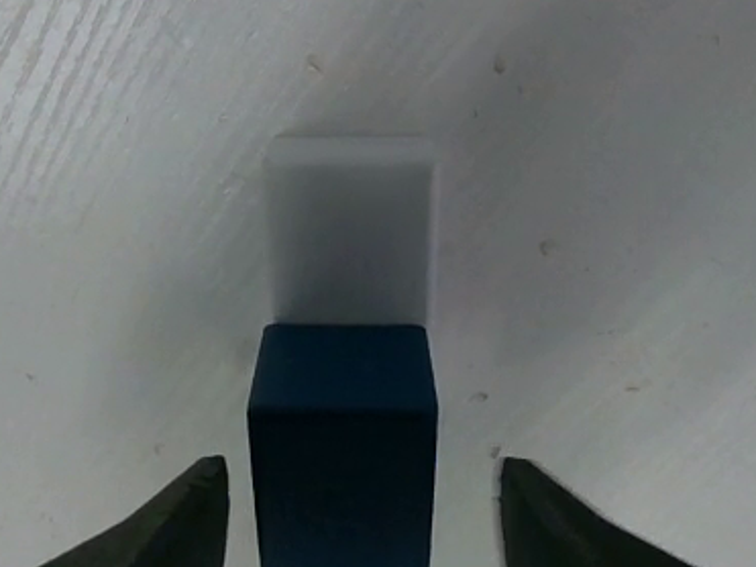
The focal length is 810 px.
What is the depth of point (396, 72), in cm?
14.0
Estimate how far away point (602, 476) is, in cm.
18.3
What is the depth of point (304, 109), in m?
0.142
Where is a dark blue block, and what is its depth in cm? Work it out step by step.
Pixel: (345, 400)
Edge pixels: (255, 492), (433, 492)
Span in the image = 433 − 255 = 178 px
Actual span ≈ 2.9 cm
Distance = focal length × actual span ÷ span in the image = 810 × 2.9 ÷ 178 = 13.2 cm
